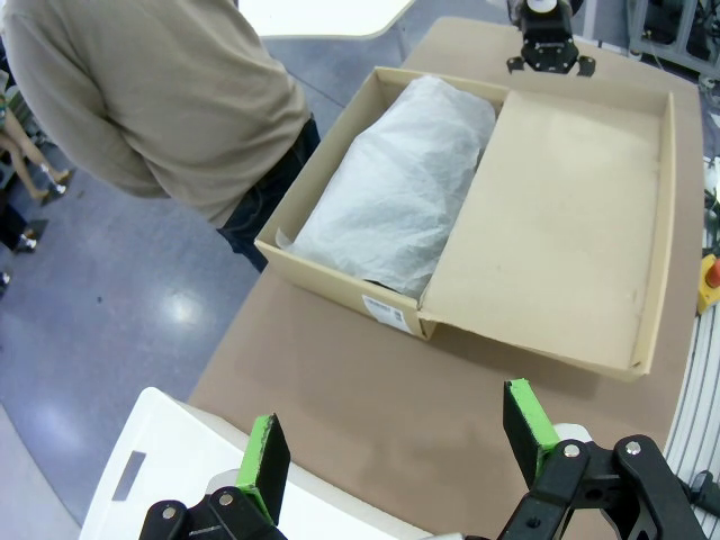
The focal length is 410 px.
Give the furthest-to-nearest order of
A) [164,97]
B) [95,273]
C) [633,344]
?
[95,273], [164,97], [633,344]

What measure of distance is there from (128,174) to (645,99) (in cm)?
76.0

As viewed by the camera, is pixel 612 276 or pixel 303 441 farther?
pixel 303 441

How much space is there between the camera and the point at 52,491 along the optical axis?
1.54 m

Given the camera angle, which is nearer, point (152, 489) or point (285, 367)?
point (152, 489)

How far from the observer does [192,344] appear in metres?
1.70

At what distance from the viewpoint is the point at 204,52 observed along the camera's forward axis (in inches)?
19.99

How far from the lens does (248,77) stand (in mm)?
584

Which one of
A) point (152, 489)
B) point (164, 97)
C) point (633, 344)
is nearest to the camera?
point (633, 344)

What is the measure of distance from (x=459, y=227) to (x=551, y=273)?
0.11 m

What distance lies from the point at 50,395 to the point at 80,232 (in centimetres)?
109.3

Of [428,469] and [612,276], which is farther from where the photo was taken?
[428,469]

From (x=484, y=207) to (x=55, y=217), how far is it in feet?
10.50

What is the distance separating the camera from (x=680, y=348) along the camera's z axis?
408 mm

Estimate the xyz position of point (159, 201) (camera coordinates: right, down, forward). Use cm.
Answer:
(-117.4, -43.4, 216.7)

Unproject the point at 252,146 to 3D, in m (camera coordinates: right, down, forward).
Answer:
(-0.185, -0.222, 0.663)

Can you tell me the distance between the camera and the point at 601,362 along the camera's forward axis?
1.016 feet

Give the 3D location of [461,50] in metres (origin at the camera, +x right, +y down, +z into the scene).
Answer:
(0.204, -0.456, 0.723)

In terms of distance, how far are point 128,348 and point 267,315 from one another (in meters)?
1.61

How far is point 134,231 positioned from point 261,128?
6.089 feet

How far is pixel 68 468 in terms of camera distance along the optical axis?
1.58 meters

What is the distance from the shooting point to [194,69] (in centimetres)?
50.8

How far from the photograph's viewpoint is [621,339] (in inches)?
12.38
